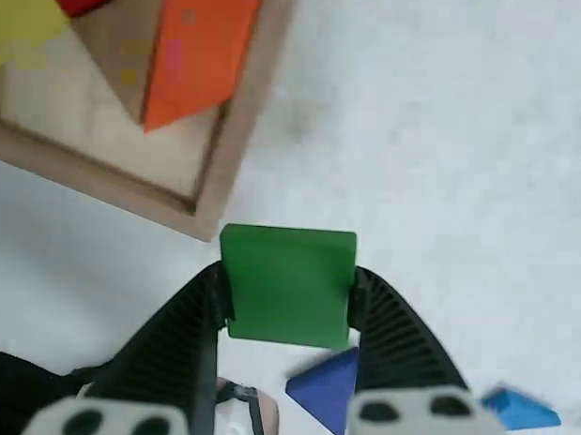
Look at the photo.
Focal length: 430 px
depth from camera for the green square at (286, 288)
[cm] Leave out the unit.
12.5

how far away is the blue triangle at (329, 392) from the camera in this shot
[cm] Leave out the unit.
22.7

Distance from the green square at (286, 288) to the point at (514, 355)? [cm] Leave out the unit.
14.8

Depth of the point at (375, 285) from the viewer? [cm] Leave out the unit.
11.7

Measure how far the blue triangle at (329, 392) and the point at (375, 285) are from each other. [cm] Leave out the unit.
13.1

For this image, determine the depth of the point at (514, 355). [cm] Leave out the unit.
21.2

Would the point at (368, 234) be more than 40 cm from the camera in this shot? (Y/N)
N

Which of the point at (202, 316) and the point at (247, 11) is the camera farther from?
point at (247, 11)

